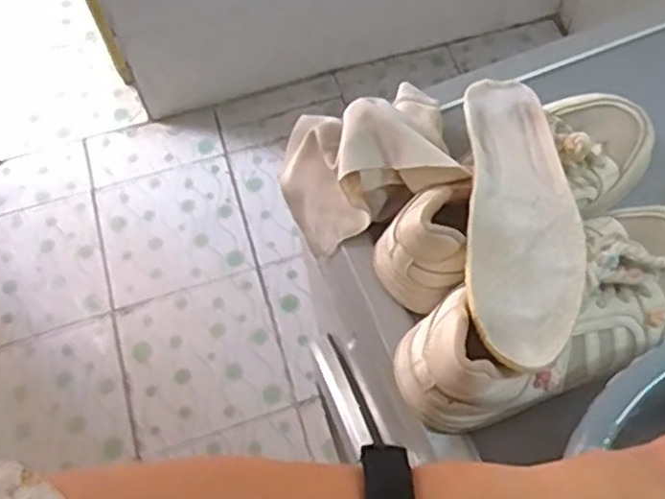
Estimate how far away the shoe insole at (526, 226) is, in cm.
49.7
